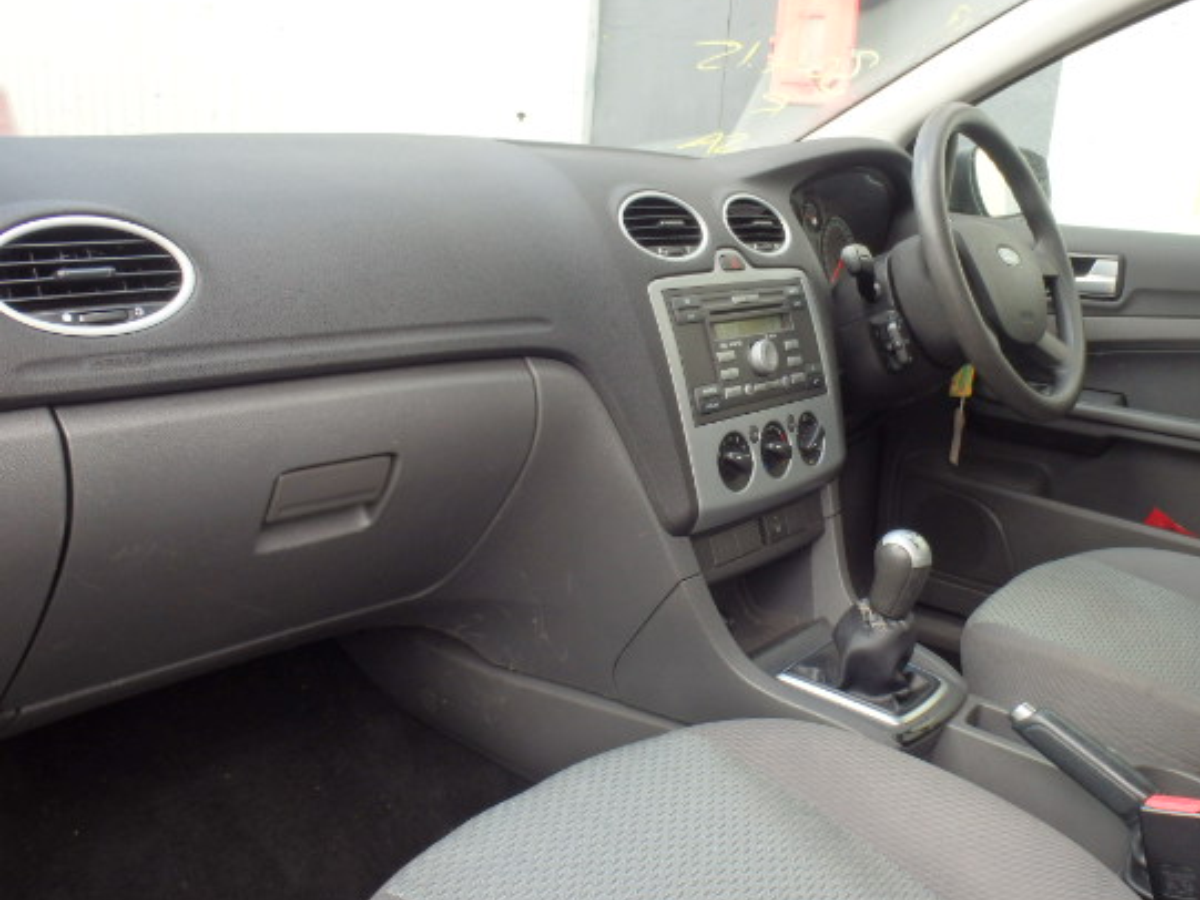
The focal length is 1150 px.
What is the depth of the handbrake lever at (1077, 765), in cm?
84.0
